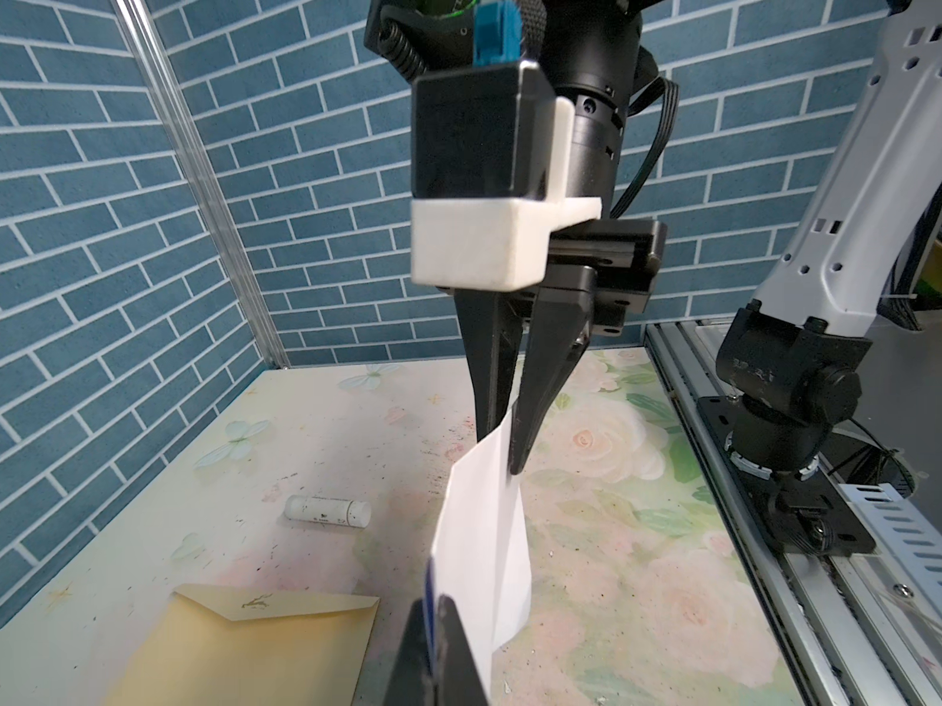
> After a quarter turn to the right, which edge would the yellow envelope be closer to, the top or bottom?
top
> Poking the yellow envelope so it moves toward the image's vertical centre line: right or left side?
left
